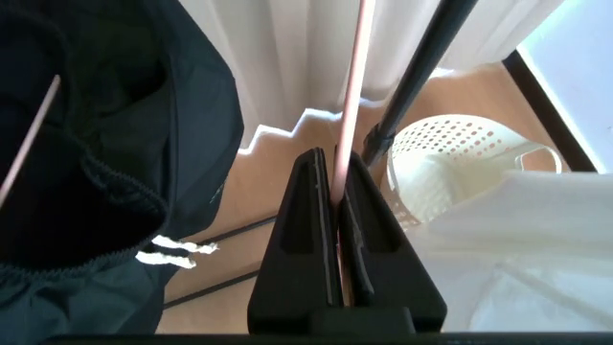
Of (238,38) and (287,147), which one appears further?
(287,147)

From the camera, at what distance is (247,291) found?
114.9cm

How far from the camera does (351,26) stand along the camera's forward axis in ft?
2.804

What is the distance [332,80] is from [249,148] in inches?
17.45

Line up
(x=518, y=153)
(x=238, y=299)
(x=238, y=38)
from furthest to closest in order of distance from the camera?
(x=238, y=299) → (x=518, y=153) → (x=238, y=38)

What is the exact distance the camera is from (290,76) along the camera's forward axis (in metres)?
0.971

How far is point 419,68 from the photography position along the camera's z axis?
10.60 inches

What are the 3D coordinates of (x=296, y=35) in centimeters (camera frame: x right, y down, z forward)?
(-1.9, -36.6, 83.3)

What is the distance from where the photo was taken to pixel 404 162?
4.103 feet

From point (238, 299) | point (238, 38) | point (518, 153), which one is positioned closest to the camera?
point (238, 38)

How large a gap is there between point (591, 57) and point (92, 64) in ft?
4.700

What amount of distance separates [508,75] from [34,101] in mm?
1671

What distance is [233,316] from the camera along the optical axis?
1.125 metres

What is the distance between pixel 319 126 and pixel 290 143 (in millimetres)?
147

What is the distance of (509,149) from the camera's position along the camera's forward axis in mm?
986

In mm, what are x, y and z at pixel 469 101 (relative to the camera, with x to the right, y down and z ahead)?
(734, -319, 1375)

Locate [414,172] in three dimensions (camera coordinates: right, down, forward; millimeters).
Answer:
(440, -5, 1244)

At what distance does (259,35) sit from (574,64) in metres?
1.138

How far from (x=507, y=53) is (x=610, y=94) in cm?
42.2

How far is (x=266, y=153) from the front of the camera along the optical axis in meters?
1.321

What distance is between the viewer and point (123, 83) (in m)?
0.288

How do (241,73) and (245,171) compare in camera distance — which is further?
(245,171)

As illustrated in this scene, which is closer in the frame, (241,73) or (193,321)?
(241,73)
